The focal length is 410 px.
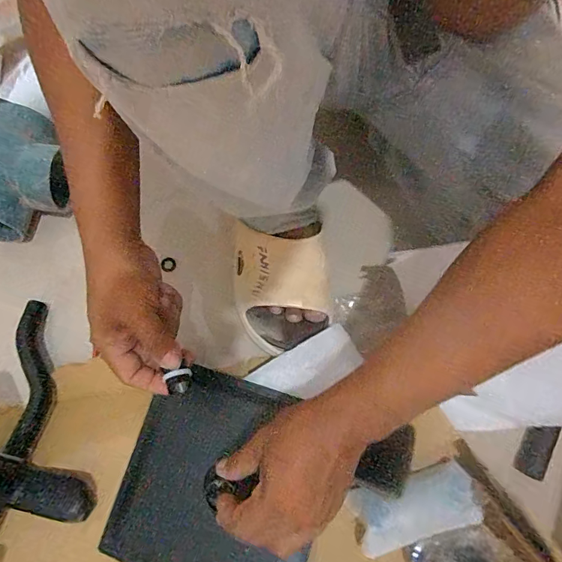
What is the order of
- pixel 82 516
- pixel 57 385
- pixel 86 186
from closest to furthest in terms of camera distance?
pixel 86 186, pixel 82 516, pixel 57 385

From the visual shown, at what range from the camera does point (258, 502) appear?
0.31m

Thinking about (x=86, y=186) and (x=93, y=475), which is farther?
(x=93, y=475)

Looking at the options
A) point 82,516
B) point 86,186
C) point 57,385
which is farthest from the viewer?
point 57,385

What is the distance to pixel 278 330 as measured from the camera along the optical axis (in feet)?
1.50

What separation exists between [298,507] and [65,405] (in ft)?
0.89

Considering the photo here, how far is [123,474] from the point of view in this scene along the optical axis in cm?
41.5

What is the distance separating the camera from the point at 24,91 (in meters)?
0.51

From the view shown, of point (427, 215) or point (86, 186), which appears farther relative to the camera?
point (427, 215)

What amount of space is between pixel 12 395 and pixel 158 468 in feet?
0.64

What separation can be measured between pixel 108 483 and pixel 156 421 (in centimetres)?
7.1

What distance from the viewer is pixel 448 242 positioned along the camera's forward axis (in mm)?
415

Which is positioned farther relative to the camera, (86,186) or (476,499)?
(476,499)

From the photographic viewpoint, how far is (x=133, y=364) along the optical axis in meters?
0.36

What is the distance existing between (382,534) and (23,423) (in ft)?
1.20

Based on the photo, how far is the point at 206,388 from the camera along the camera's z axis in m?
0.44

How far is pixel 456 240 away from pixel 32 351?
0.47 m

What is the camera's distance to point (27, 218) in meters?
0.49

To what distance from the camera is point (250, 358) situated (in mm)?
484

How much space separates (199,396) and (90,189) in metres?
0.23

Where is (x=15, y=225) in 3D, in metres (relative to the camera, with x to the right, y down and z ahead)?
(-0.322, -0.067, 0.481)

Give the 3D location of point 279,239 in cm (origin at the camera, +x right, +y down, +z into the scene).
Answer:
(-0.4, -4.6, 45.8)

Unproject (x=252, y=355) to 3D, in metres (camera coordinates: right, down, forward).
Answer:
(-0.036, 0.087, 0.484)
